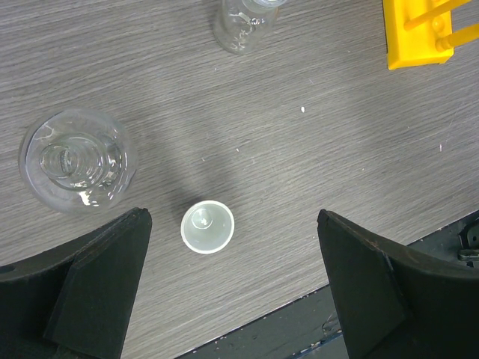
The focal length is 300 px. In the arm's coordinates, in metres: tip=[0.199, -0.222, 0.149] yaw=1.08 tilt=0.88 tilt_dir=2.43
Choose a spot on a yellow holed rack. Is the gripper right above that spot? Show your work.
Yellow holed rack: pixel (421, 37)
Where the gripper would land: (204, 199)
Gap right in the picture ~ 0.235 m
Gap up in the picture ~ 0.169 m
Picture right, in the arm's axes = (cos(yaw), sin(yaw)) = (cos(1.08), sin(1.08)) = (0.471, 0.882)
Picture up, in the arm's axes = (-sin(yaw), cos(yaw)) = (-0.882, 0.471)
Move = gap right * picture right + gap up * picture up = 0.235 * (0.471, 0.882) + 0.169 * (-0.882, 0.471) = (-0.038, 0.287) m
New position = tip + move = (0.199, -0.222) + (-0.038, 0.287) = (0.161, 0.065) m
Distance to move = sqrt((-0.038)**2 + 0.287**2) = 0.290 m
Lined up (within 0.02 m)? 0.290 >= 0.02, so no
